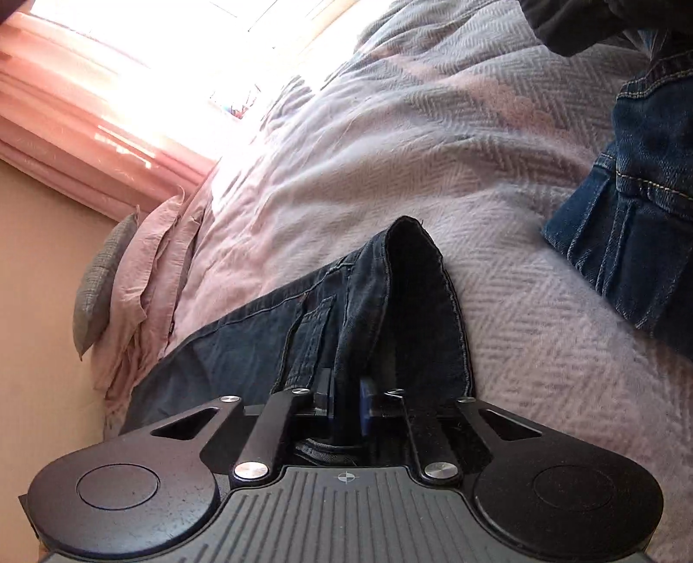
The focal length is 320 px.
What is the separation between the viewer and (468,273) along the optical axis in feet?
0.47

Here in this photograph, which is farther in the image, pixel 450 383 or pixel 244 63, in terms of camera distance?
pixel 244 63

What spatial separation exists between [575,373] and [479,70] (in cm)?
23.2

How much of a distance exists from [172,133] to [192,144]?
5.27 inches

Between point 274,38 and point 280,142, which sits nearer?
point 280,142

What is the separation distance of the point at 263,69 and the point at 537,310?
2221 millimetres

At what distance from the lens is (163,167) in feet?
4.64

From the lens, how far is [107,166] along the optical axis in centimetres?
132.0

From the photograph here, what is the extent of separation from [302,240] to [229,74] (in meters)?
1.97

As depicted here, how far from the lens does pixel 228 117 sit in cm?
139.1

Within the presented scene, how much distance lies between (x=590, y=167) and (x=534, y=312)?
0.291 ft

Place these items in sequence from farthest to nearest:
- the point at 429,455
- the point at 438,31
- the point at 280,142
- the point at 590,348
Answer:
the point at 280,142 → the point at 438,31 → the point at 590,348 → the point at 429,455

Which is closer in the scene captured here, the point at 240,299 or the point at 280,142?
the point at 240,299

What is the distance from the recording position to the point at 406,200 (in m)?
0.22

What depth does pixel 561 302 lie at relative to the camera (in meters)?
0.10

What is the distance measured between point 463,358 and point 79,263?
1974 millimetres

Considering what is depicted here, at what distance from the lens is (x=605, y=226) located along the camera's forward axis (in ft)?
0.30

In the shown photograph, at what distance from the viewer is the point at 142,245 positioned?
0.72 metres

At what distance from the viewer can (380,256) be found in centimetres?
14.8

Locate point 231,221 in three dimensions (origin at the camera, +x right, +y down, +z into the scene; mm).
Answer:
(-213, -138, 581)

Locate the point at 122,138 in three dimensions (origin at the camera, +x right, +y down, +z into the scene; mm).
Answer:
(-1139, -799, 1244)

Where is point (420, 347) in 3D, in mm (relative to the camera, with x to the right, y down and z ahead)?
(34, 24, 139)

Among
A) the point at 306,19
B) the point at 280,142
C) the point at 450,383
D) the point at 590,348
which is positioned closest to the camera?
the point at 590,348
